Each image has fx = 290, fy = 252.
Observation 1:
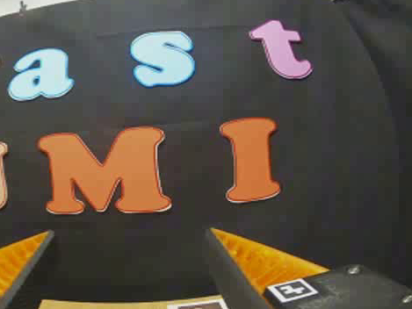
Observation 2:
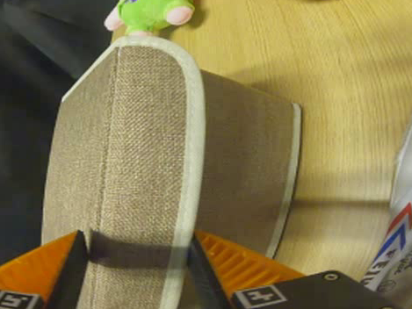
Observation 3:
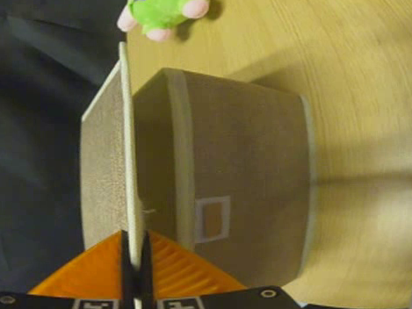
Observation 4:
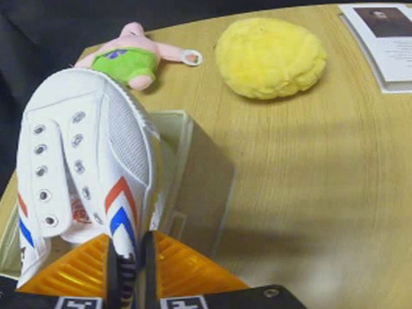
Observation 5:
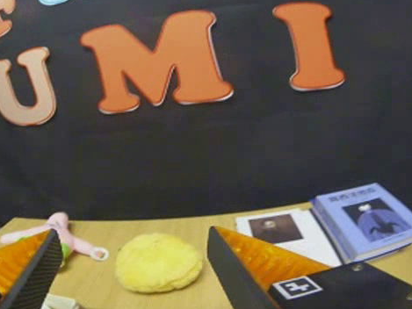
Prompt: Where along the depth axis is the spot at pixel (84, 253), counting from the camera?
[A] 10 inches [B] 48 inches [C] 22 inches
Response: C

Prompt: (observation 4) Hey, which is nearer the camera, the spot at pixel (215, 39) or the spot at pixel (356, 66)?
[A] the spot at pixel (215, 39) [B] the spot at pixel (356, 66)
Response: B

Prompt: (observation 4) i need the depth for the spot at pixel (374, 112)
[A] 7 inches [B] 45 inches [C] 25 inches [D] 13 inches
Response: D

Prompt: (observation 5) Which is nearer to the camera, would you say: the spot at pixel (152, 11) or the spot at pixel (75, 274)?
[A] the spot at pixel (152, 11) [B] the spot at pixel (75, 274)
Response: B

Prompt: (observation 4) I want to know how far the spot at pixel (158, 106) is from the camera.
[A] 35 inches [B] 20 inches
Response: B

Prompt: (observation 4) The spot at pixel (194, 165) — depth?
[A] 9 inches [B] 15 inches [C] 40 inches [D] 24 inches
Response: A

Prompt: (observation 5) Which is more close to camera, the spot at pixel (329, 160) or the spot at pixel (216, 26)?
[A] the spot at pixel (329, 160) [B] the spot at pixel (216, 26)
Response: B

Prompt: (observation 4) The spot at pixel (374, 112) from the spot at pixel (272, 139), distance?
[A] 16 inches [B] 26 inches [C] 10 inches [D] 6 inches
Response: D

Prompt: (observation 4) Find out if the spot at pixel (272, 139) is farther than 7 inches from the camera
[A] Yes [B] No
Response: A

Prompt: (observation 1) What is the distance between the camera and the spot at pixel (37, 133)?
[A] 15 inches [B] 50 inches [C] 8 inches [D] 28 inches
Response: D

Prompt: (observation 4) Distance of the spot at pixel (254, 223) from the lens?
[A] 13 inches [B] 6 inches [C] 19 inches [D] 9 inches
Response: A

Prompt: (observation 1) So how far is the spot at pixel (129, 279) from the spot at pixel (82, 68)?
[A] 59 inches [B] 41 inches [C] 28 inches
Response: C

